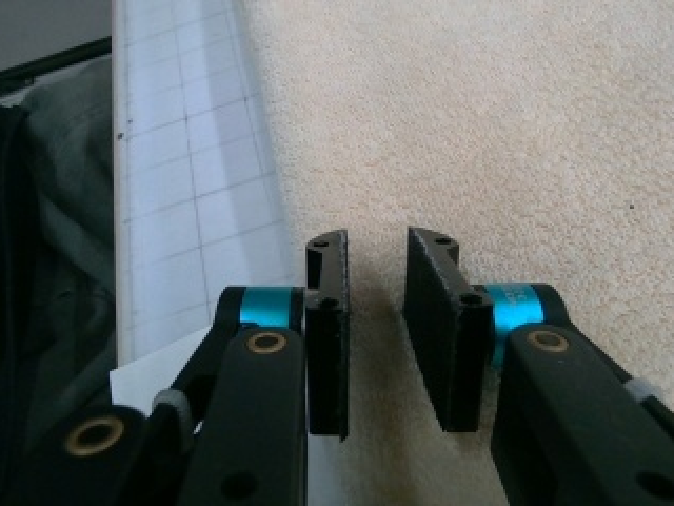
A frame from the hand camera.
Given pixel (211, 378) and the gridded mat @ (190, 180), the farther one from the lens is the gridded mat @ (190, 180).
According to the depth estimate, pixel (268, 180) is 150 mm from the camera.
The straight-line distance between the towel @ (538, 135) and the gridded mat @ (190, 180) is 117 mm.
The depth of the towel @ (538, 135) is 151 mm.
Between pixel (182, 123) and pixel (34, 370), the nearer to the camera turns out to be pixel (182, 123).
